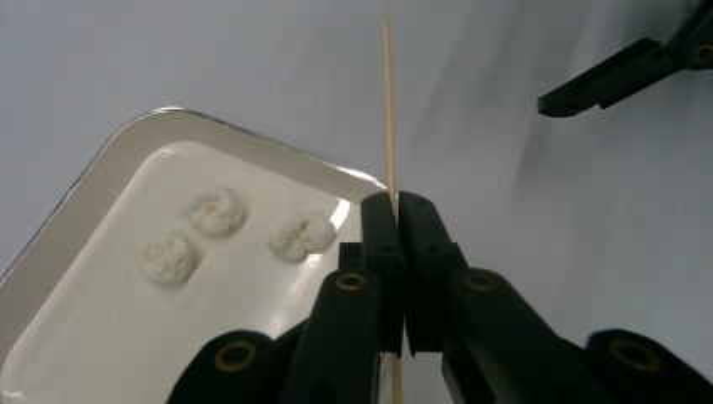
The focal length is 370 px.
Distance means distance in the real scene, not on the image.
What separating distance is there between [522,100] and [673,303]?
114 millimetres

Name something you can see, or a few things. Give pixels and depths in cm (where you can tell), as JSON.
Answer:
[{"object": "thin wooden skewer", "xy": [387, 101]}, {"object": "white tray", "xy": [91, 169], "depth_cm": 16.1}]

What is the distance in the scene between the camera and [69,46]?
210 millimetres

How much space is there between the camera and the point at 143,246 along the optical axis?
155 millimetres

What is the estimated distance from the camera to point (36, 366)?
149 millimetres

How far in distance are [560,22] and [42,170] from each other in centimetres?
29.0

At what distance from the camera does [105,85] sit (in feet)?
0.657

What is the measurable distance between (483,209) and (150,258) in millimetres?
149

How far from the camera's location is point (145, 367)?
5.83 inches

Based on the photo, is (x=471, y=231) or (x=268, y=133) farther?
(x=268, y=133)

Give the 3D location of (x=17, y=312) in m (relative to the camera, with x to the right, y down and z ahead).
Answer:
(-0.140, 0.045, 0.150)

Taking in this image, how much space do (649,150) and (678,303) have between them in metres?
0.074

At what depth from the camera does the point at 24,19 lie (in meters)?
0.218

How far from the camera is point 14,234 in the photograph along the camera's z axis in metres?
0.171

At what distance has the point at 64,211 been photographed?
156 millimetres

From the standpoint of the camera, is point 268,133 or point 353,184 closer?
point 353,184

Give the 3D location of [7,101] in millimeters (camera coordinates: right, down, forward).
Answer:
(-190, -54, 197)

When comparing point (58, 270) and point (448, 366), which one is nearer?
point (448, 366)
